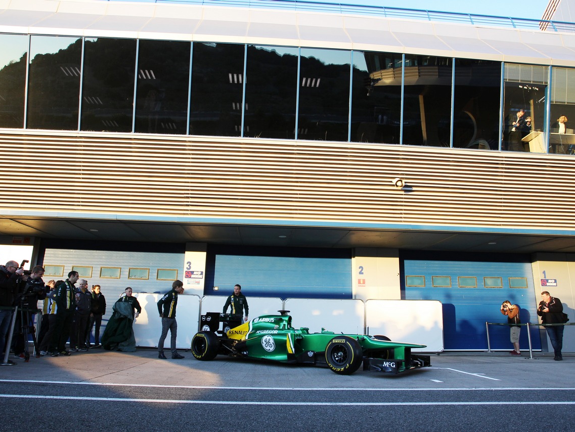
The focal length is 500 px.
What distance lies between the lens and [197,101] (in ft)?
46.4

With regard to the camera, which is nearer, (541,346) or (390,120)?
(390,120)

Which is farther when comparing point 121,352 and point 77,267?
point 77,267

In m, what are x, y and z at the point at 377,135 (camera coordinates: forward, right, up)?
(14.47, 2.59, 2.33)

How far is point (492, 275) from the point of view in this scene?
17.6m

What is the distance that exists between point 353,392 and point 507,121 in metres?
11.1

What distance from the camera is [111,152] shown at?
13984mm

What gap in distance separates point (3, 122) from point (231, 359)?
9130mm

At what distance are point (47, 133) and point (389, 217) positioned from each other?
9860mm

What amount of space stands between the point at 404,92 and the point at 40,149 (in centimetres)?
1037

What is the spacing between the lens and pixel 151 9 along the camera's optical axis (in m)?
15.4

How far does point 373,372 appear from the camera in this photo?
9.31 meters

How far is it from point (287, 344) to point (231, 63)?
318 inches

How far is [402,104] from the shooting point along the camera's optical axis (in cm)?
1441

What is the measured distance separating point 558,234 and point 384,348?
860 centimetres

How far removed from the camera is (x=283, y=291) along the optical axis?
16.8 meters

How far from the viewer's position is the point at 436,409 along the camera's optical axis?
17.7 feet

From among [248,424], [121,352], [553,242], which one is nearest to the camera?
[248,424]

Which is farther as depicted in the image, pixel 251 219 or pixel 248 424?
pixel 251 219

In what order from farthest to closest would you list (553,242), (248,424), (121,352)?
(553,242), (121,352), (248,424)

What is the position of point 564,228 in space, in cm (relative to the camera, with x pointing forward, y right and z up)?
(1465, 810, -37)

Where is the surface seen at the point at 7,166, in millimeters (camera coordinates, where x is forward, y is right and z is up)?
(13847, -7756, 1375)

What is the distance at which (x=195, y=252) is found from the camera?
16792mm
